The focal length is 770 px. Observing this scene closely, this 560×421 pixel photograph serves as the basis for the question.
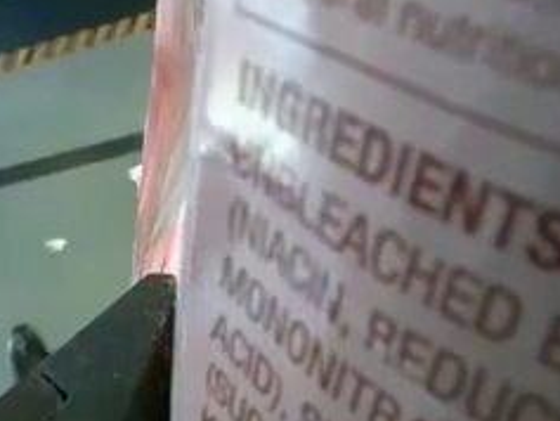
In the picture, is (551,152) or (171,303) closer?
(551,152)

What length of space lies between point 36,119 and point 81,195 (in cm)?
38.8

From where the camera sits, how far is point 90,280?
1713 mm

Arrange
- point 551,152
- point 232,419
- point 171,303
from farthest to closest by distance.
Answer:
point 171,303 → point 232,419 → point 551,152

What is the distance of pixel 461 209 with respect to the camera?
0.054 m

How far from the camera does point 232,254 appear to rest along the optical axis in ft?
0.225

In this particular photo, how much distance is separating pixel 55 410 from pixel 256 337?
0.061ft

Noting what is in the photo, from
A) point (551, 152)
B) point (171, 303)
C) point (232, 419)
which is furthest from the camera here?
point (171, 303)

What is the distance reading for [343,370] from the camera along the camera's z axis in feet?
0.202

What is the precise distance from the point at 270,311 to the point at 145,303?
1.21 inches

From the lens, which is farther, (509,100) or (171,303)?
(171,303)

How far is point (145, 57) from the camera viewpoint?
7.490 feet

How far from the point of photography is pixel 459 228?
2.13 inches

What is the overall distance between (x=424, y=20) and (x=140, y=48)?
2.361 m

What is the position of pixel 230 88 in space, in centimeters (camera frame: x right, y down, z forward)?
(-0.4, -1.1, 6.6)

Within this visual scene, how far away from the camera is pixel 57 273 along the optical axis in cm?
174.6

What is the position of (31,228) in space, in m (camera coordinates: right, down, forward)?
(-0.617, 0.044, 1.859)

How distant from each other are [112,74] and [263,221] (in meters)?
2.283

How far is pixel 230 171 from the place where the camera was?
68 mm

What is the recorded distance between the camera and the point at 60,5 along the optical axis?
258.8 cm

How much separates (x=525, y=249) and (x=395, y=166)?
0.034 ft

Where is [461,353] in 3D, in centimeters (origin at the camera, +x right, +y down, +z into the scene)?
(1.3, 1.0, 5.6)
